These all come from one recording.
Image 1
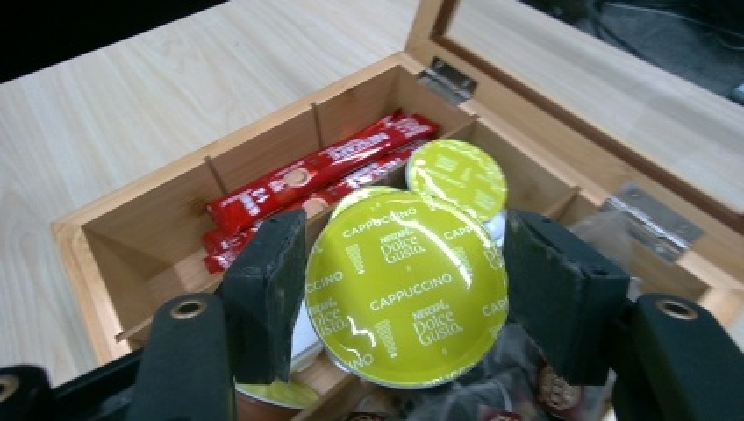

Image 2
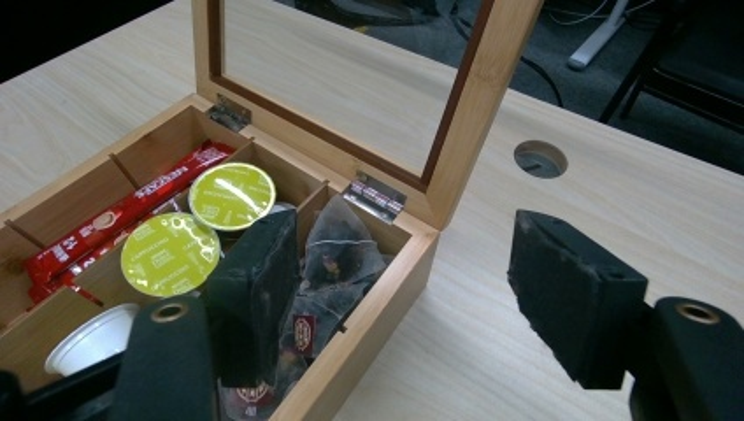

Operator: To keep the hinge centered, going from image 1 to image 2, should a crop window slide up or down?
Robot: Down
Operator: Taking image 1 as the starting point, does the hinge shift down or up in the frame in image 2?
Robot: Down
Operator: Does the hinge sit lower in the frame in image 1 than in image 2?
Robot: No
